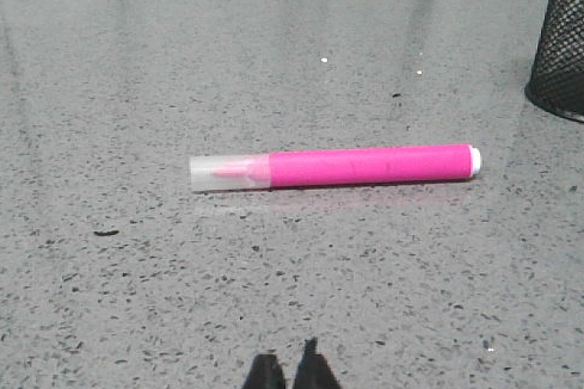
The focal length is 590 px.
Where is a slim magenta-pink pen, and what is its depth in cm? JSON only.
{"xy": [358, 166], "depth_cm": 26.3}
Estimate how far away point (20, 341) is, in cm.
18.7
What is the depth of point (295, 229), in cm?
24.0
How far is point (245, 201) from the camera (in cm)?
25.9
